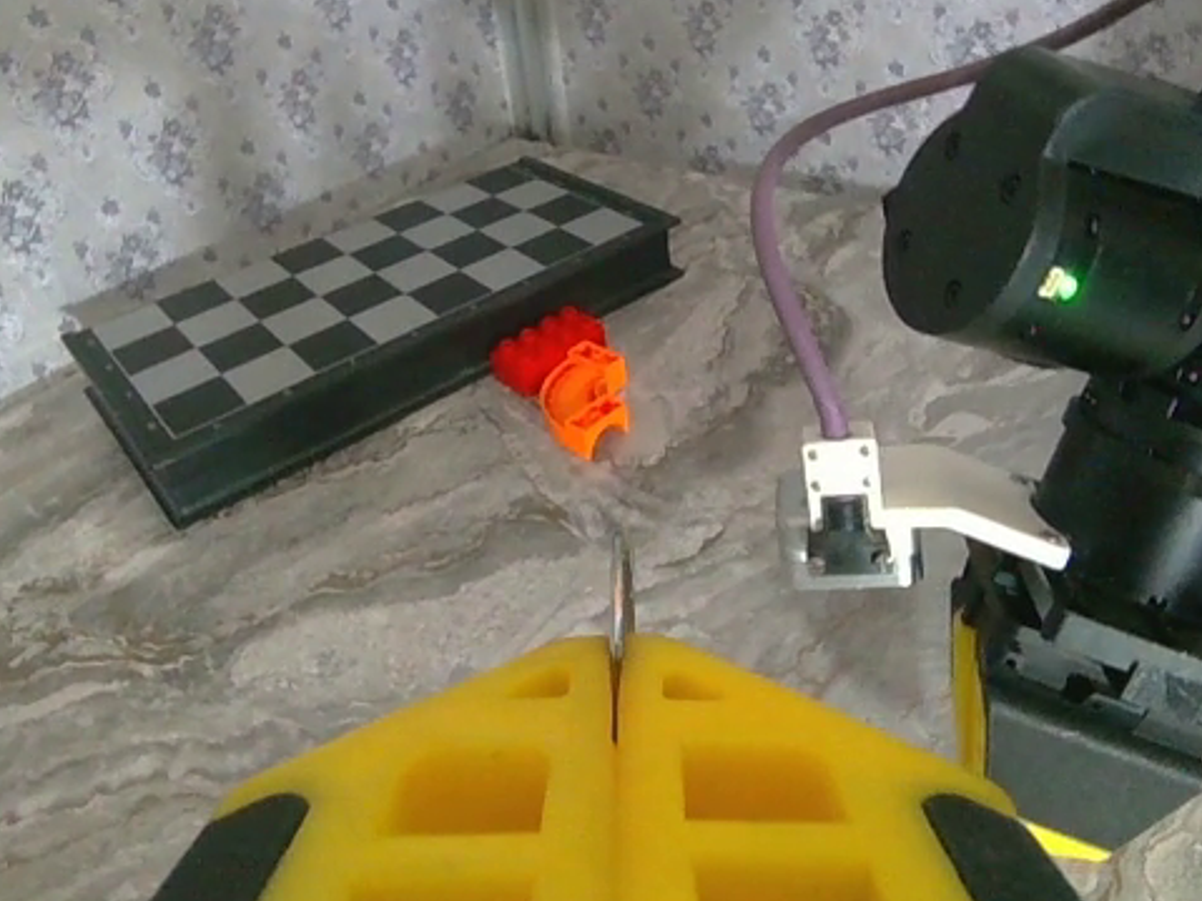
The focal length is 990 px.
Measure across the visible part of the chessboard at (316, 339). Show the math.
Real size ≈ 35.7 cm
Endpoints: (116, 435), (621, 194)
Size in pixels = √((621 − 116)² + (435 − 194)²) = 560 px
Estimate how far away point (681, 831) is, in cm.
6.0
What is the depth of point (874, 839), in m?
0.059
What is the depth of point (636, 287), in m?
0.652
